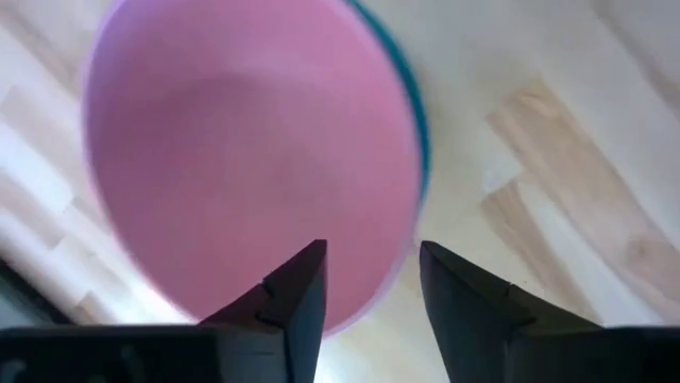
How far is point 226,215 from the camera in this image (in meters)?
0.20

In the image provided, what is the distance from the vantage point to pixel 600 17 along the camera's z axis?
212 mm

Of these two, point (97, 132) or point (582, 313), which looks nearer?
point (97, 132)

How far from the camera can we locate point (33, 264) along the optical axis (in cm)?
36.6

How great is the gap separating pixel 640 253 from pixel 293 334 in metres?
0.30

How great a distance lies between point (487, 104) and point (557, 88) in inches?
1.78

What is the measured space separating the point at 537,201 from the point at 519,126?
0.06 m

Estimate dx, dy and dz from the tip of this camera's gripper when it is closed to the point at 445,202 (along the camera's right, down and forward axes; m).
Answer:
(0.070, -0.013, 0.158)

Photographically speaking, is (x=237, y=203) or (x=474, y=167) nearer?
(x=237, y=203)

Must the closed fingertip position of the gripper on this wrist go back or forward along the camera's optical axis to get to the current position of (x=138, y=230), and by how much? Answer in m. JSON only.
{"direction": "forward", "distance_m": 0.055}

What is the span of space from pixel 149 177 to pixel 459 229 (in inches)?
8.59

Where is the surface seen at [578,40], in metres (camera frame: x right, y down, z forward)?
(0.151, -0.099, 0.218)

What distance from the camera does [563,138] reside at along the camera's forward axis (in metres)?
0.24

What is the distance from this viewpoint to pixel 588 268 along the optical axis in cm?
26.6

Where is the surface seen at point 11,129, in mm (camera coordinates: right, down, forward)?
(-305, -61, 313)

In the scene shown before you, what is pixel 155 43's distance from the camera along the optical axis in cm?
16.1

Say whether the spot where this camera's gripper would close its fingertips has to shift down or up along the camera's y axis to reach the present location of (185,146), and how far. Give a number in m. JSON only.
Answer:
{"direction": "up", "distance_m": 0.046}

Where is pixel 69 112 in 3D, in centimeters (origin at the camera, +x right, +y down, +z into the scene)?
(-23.9, -7.3, 29.7)

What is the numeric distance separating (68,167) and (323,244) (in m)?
0.33

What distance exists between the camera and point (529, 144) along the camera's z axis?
0.800ft

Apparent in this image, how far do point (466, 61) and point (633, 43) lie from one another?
0.10 m

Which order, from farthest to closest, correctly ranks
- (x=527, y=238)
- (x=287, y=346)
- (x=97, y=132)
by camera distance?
1. (x=527, y=238)
2. (x=97, y=132)
3. (x=287, y=346)

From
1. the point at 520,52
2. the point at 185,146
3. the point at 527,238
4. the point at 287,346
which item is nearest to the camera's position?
the point at 287,346

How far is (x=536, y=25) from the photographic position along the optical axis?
220 millimetres

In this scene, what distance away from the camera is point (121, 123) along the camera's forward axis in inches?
6.56

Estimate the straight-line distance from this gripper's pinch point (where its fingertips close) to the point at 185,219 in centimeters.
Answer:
12.0

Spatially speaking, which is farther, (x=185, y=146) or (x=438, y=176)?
(x=438, y=176)
